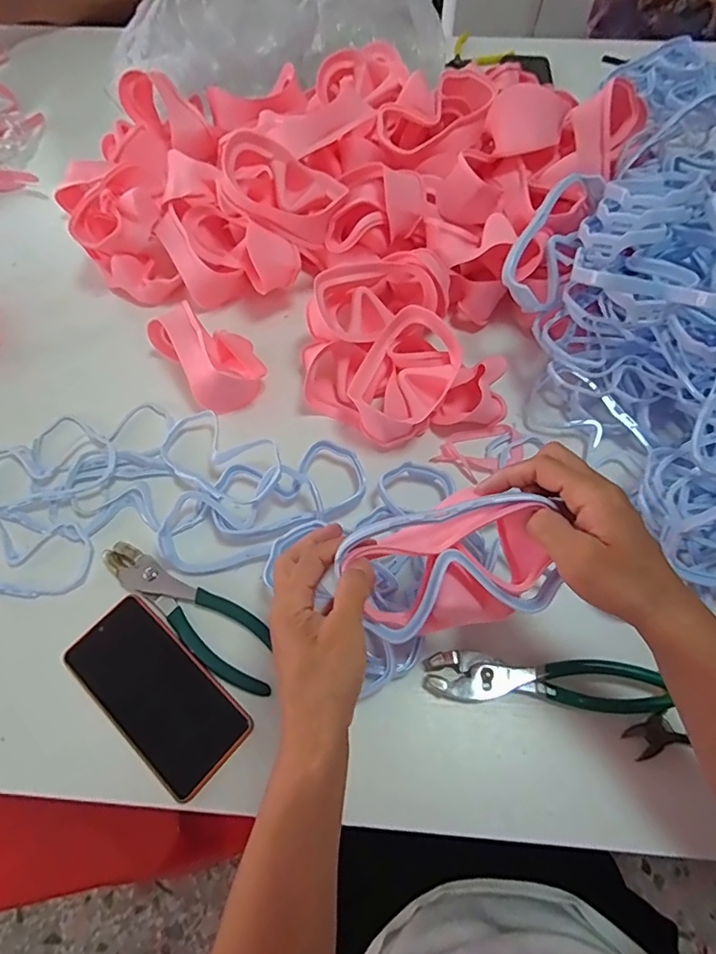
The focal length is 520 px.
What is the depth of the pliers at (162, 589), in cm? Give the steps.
Edges: (103, 561), (269, 686)
Real size across the view ≈ 18.6 cm
Size in the image = √((269 - 103)² + (686 - 561)²) = 208 px
Distance from the camera = focal length · real size / size in the image = 520 · 18.6 / 208 = 46.5 cm
